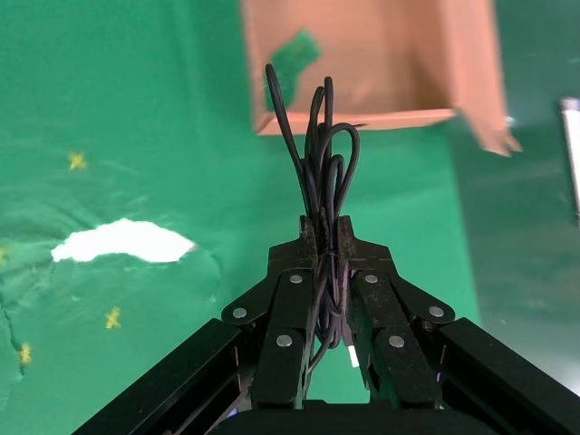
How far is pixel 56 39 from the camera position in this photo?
30.8 cm

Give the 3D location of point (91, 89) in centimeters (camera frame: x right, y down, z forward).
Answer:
(-15.6, -10.1, 31.4)

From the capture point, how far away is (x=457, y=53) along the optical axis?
1.215 feet

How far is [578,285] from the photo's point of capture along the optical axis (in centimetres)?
46.5

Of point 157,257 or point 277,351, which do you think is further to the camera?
point 157,257

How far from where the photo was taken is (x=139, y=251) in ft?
1.038

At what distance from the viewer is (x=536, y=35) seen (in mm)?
468

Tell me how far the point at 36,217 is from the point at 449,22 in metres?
0.393

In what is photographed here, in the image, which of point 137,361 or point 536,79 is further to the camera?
point 536,79

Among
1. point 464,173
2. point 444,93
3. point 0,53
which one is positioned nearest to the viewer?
point 0,53

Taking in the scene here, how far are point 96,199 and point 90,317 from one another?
0.297 feet

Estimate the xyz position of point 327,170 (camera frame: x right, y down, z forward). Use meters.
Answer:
(0.015, -0.018, 0.153)

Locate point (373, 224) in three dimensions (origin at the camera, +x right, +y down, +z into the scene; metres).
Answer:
(0.082, 0.007, 0.383)

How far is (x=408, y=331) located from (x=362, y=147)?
312mm

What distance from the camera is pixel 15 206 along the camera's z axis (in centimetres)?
29.3

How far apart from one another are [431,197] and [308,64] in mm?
181

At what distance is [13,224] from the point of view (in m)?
0.292

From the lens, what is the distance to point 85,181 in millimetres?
308

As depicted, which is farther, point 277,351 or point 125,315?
point 125,315

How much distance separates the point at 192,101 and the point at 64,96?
96mm

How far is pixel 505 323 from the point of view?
42.6 cm

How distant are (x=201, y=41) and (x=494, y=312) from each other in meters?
0.401

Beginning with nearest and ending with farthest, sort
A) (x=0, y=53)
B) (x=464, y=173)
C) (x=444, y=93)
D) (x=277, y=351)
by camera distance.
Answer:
(x=277, y=351) < (x=0, y=53) < (x=444, y=93) < (x=464, y=173)
